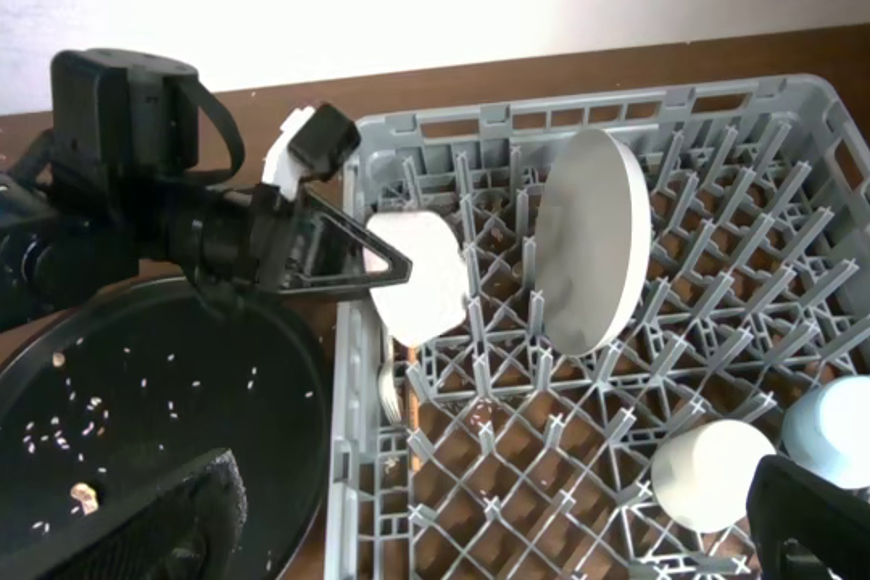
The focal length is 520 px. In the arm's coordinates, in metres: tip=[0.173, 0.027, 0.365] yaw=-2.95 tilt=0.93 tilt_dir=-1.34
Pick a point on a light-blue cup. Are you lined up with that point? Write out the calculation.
Light-blue cup: pixel (849, 434)
Going straight down, the gripper lands at: (510, 550)
Error right in the image ≈ 0.227 m
Error up in the image ≈ 0.066 m
Image right, in the arm's axes = (cos(yaw), sin(yaw)) = (cos(-2.95), sin(-2.95)) = (-0.982, -0.190)
Image up, in the arm's axes = (-sin(yaw), cos(yaw)) = (0.190, -0.982)
Move = error right · image right + error up · image up = 0.227 · (-0.982, -0.190) + 0.066 · (0.190, -0.982) = (-0.210, -0.108) m
Target = tip + move = (0.173, 0.027) + (-0.210, -0.108) = (-0.037, -0.081) m
Length of the move = √((-0.210)² + (-0.108)²) = 0.236 m
Lined up (within 0.02 m)? 0.236 ≥ 0.02, so no
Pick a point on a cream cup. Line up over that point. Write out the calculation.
Cream cup: pixel (716, 472)
Going straight down, the gripper lands at: (510, 550)
Error right in the image ≈ 0.142 m
Error up in the image ≈ 0.046 m
Image right, in the arm's axes = (cos(yaw), sin(yaw)) = (cos(-2.95), sin(-2.95)) = (-0.982, -0.190)
Image up, in the arm's axes = (-sin(yaw), cos(yaw)) = (0.190, -0.982)
Move = error right · image right + error up · image up = 0.142 · (-0.982, -0.190) + 0.046 · (0.190, -0.982) = (-0.131, -0.072) m
Target = tip + move = (0.173, 0.027) + (-0.131, -0.072) = (0.042, -0.045) m
Length of the move = √((-0.131)² + (-0.072)²) = 0.149 m
Lined up already (within 0.02 m)? 0.149 ≥ 0.02, so no
